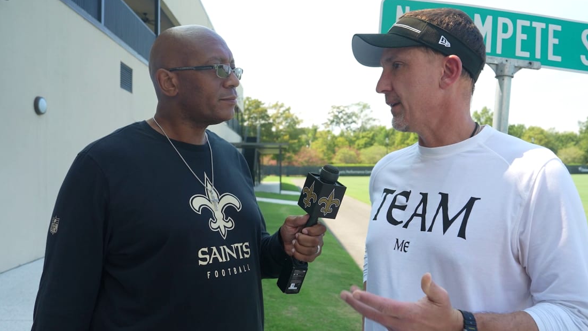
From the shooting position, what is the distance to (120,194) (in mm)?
1857

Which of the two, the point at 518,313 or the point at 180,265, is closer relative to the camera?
the point at 518,313

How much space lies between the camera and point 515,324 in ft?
4.49

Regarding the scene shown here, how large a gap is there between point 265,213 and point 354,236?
345cm

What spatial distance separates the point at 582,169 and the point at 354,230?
6794cm

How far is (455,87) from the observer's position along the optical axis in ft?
6.24

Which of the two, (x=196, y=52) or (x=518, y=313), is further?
(x=196, y=52)

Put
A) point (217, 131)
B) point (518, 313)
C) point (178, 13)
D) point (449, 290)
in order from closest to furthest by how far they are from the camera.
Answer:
point (518, 313)
point (449, 290)
point (178, 13)
point (217, 131)

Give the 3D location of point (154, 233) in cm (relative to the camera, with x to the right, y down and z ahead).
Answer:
(-60, 30, 186)

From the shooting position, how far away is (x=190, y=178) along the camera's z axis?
2085 millimetres

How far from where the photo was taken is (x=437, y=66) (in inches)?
74.1

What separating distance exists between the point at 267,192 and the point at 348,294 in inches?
945

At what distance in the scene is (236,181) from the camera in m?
2.33

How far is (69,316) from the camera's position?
5.70ft

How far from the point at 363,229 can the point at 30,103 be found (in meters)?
9.77

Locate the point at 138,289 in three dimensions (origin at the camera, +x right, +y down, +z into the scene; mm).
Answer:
(-672, 533, 1840)

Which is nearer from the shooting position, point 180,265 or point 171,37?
point 180,265

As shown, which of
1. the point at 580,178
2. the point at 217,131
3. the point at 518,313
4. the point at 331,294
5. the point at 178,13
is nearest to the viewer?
the point at 518,313

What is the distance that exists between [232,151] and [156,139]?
0.55 meters

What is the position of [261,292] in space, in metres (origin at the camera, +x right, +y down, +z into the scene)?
(-0.18, 0.71, 2.36)

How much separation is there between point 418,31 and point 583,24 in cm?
199

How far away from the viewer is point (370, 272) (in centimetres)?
210

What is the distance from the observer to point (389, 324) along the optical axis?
3.95 feet
